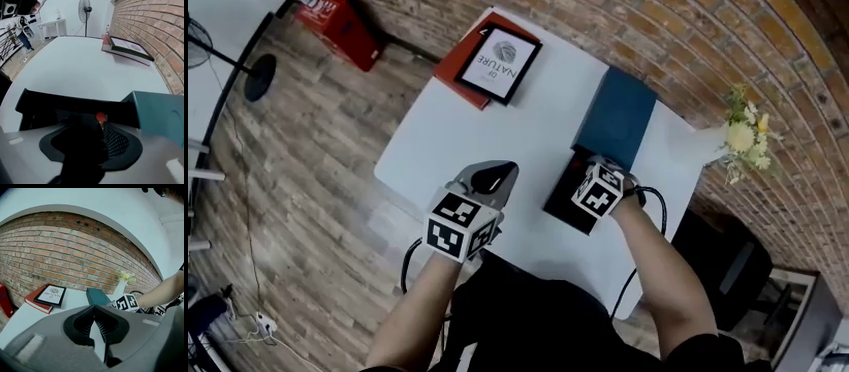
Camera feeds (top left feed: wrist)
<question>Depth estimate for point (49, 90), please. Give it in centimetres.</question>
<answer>14.6 cm or so.</answer>
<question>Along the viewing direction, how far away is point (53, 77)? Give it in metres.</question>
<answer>Around 0.167 m.</answer>
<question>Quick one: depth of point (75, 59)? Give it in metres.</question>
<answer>0.212 m or so.</answer>
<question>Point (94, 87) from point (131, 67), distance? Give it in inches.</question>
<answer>Just about 7.0 in.</answer>
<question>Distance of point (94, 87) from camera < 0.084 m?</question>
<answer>no</answer>
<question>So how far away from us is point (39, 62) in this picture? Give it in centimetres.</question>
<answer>Its depth is about 19.5 cm.</answer>
